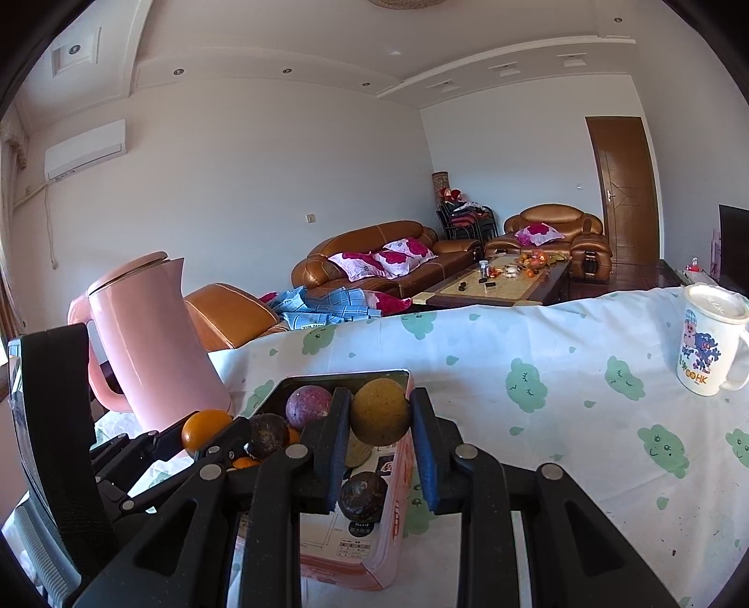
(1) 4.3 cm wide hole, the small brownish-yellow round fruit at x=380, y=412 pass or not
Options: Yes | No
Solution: Yes
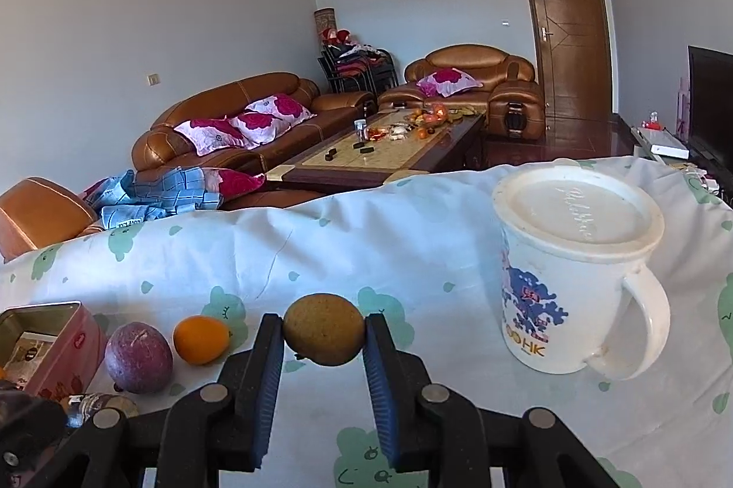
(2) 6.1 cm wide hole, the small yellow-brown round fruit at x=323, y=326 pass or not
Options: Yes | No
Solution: Yes
